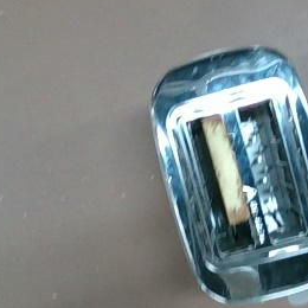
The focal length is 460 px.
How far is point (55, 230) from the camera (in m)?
0.644
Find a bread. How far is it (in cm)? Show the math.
Position in the image: (223, 173)
Opposite edges: (211, 116), (241, 223)
Apparent size = √((241 − 211)² + (223 − 116)²) = 111 px
Physical size ≈ 10.9 cm
Depth = focal length × physical size / apparent size = 460 × 10.9 / 111 = 45.2 cm
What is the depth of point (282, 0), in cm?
60.7
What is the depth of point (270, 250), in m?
0.447
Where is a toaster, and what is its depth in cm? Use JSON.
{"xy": [247, 188], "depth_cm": 45.2}
